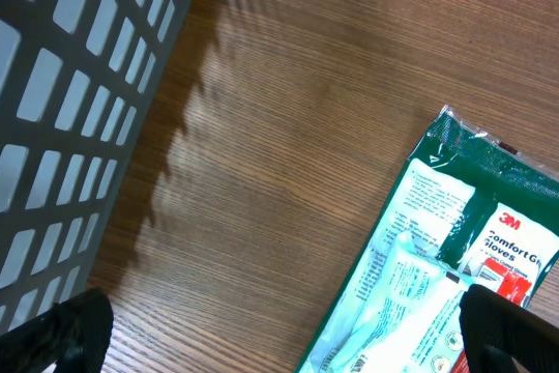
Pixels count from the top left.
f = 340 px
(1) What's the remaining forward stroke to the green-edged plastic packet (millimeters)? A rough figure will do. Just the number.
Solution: 149
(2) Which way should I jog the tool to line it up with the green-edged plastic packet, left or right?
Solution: right
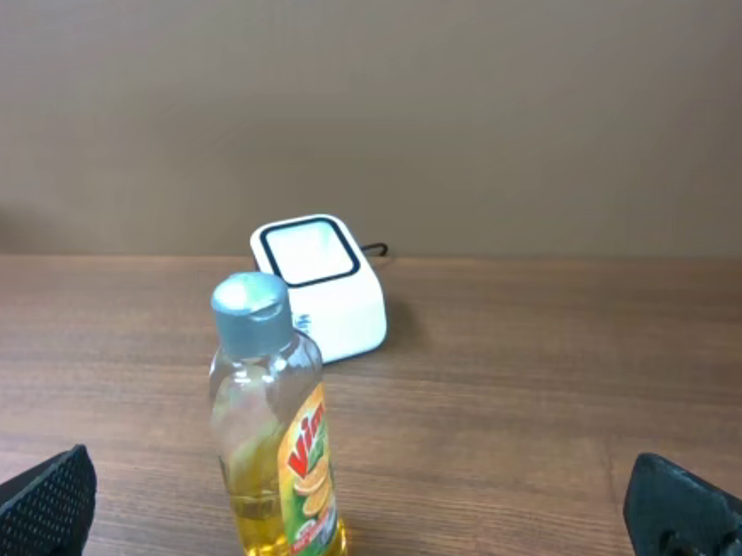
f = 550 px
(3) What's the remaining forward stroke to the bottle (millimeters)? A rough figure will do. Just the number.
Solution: 111
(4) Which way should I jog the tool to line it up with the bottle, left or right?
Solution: left
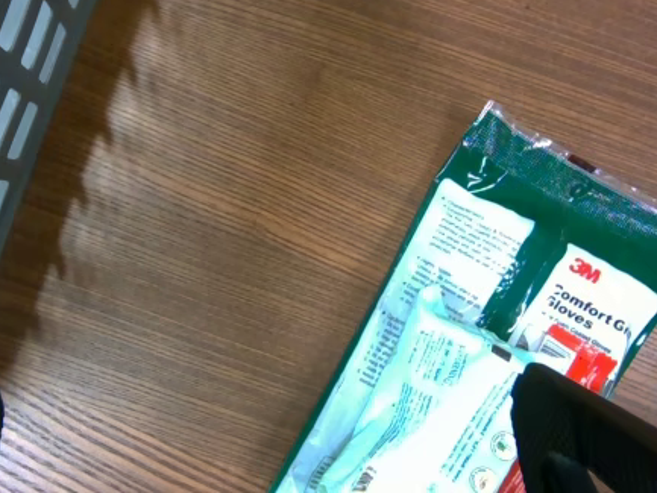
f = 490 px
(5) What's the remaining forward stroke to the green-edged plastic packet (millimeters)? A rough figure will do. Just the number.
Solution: 149
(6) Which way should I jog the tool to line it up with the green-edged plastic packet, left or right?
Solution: right
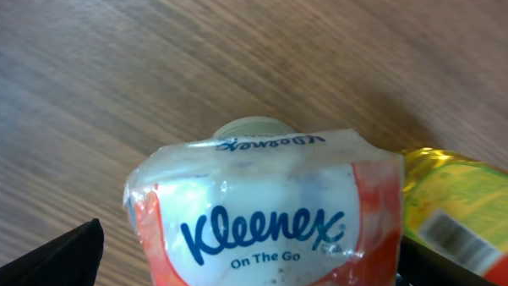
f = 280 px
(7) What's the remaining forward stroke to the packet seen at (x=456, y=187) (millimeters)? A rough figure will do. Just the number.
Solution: 36
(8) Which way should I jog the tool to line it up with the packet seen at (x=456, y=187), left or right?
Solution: right
